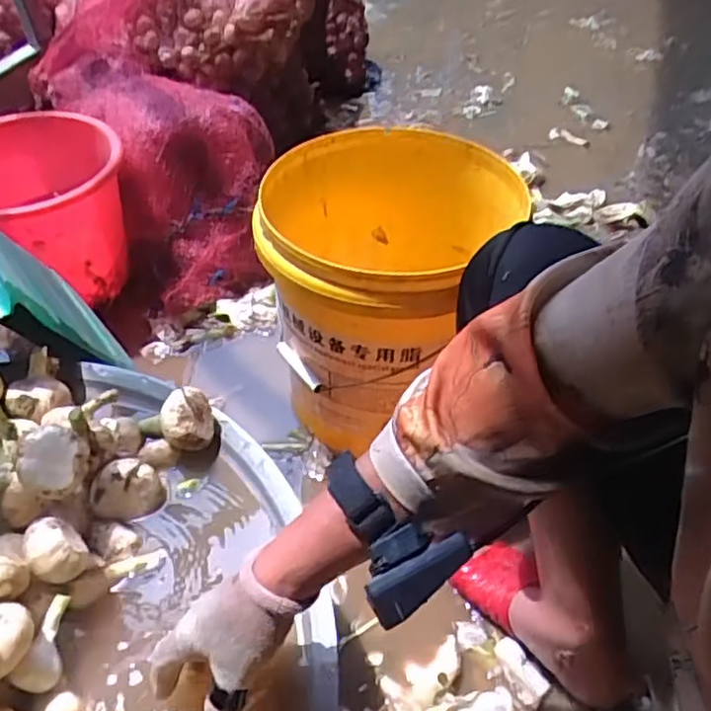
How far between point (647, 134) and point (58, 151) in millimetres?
1170

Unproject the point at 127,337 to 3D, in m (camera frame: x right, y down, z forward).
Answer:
(-0.387, -0.031, 1.142)

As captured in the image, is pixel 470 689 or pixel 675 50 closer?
pixel 470 689

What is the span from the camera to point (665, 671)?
67.1 centimetres

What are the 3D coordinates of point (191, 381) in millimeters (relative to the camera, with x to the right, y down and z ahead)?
(-244, 39, 995)

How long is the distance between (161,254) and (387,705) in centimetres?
76.4

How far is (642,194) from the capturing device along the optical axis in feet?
4.206

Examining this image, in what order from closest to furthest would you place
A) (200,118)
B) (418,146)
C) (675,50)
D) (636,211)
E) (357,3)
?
(418,146) < (200,118) < (636,211) < (357,3) < (675,50)

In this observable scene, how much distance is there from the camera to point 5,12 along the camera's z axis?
1.243 metres

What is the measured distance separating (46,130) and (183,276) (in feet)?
0.960

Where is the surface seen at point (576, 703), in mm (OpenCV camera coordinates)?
(218, 344, 664)

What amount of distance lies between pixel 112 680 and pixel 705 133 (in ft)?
4.797

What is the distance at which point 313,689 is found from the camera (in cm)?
51.6

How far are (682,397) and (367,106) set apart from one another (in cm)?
136.8

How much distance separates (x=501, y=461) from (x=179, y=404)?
350mm

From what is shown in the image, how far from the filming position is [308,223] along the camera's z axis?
2.916ft

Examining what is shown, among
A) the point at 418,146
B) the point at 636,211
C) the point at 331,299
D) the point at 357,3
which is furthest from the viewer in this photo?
the point at 357,3

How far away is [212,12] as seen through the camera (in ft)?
3.638

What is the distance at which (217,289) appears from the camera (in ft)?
3.563

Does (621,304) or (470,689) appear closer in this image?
(621,304)

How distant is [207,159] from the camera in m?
1.069

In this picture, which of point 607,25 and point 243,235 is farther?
point 607,25

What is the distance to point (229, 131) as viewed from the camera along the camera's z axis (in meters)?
1.096
